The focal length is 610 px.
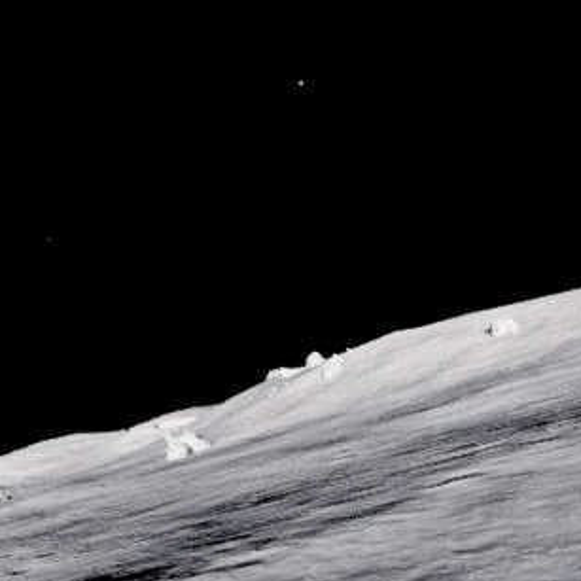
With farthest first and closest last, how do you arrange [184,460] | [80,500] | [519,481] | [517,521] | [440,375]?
1. [440,375]
2. [184,460]
3. [80,500]
4. [519,481]
5. [517,521]

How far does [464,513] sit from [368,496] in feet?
19.4

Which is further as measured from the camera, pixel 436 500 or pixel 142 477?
pixel 142 477

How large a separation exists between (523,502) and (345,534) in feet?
14.5

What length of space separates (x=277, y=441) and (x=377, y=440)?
2199 centimetres

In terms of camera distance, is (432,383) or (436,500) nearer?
(436,500)

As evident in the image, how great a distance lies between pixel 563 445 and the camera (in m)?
20.3

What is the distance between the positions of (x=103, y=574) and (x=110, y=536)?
363 inches

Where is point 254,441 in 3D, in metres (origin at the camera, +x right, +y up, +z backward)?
(-4.10, -17.34, -65.46)

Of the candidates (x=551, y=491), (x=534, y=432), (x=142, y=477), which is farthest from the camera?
(x=142, y=477)

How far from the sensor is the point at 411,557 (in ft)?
39.5

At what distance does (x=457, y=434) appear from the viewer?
3083 centimetres

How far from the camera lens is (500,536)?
12.0 metres

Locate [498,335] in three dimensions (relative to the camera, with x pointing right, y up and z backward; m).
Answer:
(26.05, -6.92, -80.74)

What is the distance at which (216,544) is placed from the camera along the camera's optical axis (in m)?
18.5

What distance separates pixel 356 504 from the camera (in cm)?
1922

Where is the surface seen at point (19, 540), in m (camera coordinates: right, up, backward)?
(-17.56, -16.25, -35.25)

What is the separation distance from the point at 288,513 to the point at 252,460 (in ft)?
86.5

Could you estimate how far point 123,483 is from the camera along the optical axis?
57613 millimetres

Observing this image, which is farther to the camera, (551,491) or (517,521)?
(551,491)

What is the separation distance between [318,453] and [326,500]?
18118mm

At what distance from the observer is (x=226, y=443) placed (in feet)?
236

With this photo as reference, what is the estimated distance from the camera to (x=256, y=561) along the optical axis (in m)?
14.9
